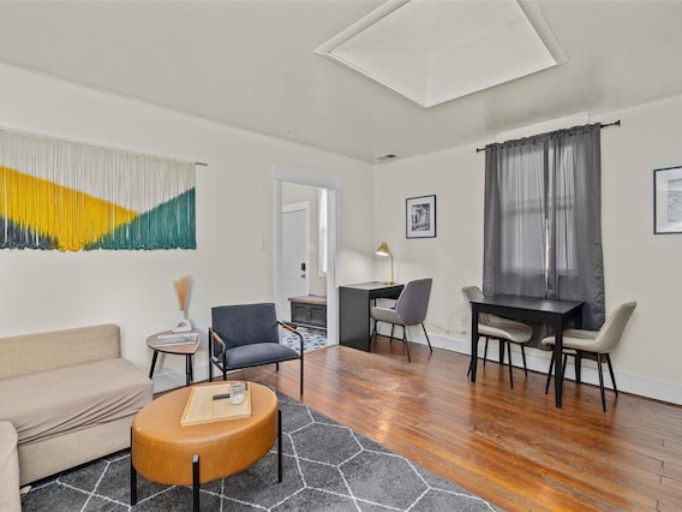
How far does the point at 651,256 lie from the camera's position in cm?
308

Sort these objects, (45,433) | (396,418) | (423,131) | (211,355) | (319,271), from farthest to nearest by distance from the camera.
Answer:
(319,271) → (423,131) → (211,355) → (396,418) → (45,433)

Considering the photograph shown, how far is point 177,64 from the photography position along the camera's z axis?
2480 millimetres

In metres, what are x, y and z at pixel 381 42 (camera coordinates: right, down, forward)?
(0.27, -1.43, 2.44)

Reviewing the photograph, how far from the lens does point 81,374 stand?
2.42 metres

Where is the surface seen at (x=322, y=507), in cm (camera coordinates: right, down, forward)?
(-9, 123, 179)

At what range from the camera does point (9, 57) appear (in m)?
2.40

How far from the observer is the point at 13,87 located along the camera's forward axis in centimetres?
254

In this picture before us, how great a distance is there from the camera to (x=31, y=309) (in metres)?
2.61

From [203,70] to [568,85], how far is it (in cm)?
273

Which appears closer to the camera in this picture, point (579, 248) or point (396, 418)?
point (396, 418)

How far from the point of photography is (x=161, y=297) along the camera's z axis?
10.6 ft

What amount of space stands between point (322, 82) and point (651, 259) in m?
3.10

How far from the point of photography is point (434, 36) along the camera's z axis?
2535mm

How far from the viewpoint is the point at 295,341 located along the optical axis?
5.03 meters

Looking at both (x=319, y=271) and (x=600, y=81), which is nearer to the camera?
(x=600, y=81)

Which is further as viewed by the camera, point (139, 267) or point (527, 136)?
point (527, 136)

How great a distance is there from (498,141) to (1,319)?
4.62m

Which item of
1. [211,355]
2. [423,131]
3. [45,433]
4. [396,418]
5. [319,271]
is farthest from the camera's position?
[319,271]

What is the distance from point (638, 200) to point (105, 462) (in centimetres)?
443

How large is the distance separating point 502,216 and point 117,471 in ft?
12.9

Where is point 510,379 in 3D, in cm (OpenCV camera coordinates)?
(153, 111, 327)

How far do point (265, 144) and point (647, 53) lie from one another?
3261mm
